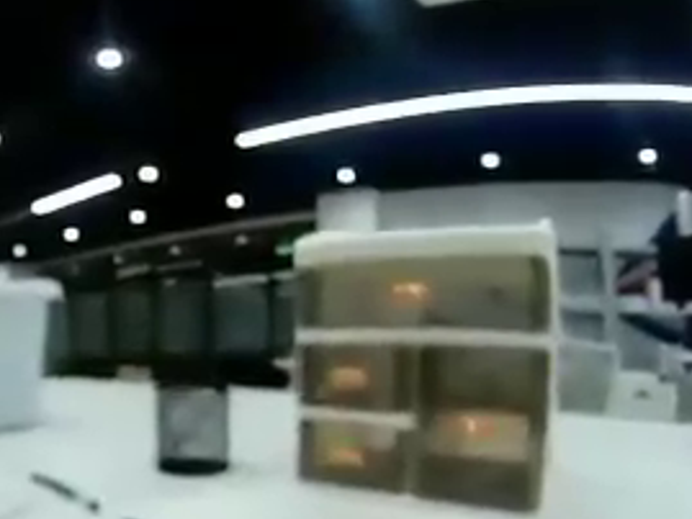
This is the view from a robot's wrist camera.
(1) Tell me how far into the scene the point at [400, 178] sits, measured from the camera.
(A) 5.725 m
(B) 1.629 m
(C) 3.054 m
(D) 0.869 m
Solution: A
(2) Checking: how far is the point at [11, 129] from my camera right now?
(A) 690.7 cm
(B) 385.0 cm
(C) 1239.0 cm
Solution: B
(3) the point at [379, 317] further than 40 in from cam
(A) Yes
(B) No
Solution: B
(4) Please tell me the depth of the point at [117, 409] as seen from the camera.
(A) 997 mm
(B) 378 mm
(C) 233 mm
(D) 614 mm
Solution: A
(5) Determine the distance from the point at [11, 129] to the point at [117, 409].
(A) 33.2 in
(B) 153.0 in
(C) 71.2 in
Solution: B
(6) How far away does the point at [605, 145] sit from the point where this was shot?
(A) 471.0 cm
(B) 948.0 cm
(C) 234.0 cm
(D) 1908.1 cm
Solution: A
